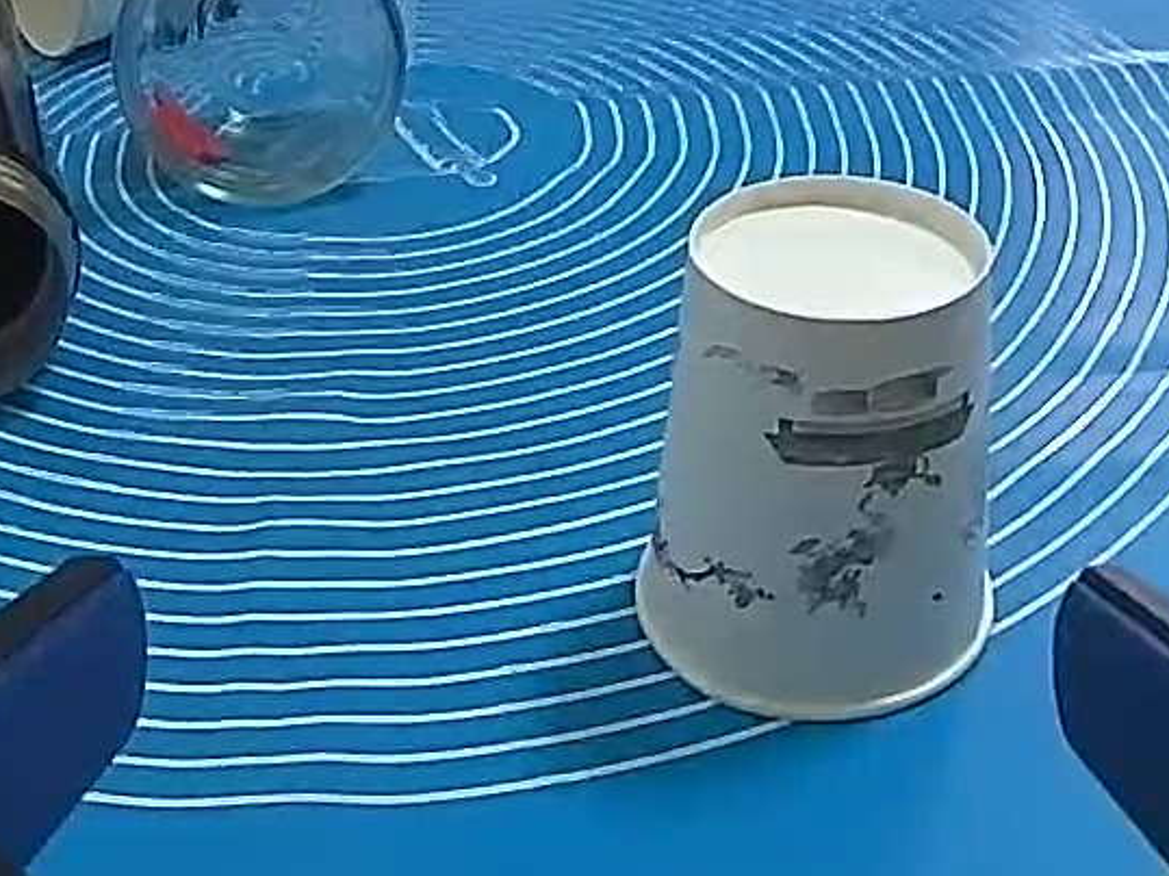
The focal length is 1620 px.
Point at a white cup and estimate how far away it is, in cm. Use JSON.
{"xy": [814, 577], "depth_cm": 26.5}
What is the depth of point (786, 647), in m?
0.27
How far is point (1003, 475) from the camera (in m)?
0.34
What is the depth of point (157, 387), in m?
0.37
